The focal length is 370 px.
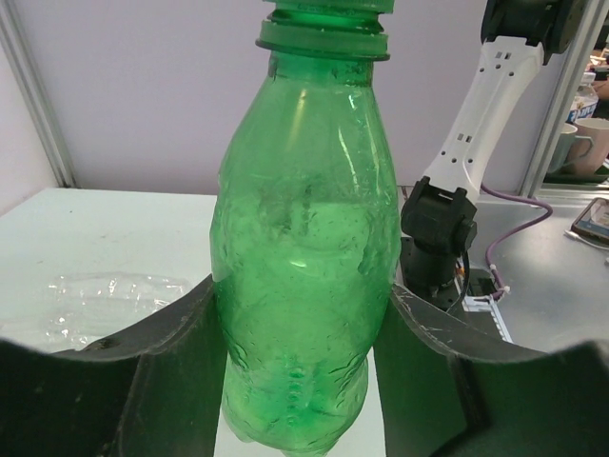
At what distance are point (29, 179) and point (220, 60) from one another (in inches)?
18.62

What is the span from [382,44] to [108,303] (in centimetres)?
52.2

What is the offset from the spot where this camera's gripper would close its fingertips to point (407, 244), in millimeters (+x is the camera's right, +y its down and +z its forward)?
(155, 2, 422)

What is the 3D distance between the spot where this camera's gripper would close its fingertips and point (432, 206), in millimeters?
341

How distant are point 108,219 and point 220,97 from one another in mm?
318

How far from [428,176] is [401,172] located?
33.0 centimetres

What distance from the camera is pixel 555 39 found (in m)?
0.405

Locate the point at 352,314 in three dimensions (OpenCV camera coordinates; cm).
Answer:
(1.3, 2.4, 10.7)

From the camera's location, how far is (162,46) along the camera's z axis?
694mm

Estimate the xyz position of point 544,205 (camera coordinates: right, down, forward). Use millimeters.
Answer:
(456, -50, 710)

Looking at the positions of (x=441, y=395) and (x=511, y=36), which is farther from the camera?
(x=511, y=36)

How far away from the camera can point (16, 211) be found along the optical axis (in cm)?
70.9

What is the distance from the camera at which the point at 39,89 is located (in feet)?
2.464

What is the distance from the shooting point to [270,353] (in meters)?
0.110

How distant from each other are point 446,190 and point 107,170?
2.462 feet

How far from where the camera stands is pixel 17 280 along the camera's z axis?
0.541m

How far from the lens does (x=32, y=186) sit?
2.554 ft

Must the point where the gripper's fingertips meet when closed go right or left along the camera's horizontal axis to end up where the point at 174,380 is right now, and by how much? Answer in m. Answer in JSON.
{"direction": "left", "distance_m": 0.027}

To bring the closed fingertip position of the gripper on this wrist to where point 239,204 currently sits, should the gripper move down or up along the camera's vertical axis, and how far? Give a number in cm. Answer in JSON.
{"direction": "up", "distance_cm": 2.5}

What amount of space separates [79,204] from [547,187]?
974mm

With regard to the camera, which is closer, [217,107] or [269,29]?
[269,29]

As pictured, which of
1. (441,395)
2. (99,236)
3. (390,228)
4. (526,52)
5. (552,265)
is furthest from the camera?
(99,236)

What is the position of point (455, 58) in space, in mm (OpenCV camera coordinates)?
(265, -310, 663)

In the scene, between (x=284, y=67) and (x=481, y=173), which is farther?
(x=481, y=173)

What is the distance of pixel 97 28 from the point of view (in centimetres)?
68.8

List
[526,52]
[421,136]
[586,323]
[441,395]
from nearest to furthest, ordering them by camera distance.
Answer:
[441,395], [526,52], [586,323], [421,136]

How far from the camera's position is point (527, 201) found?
2.351 feet
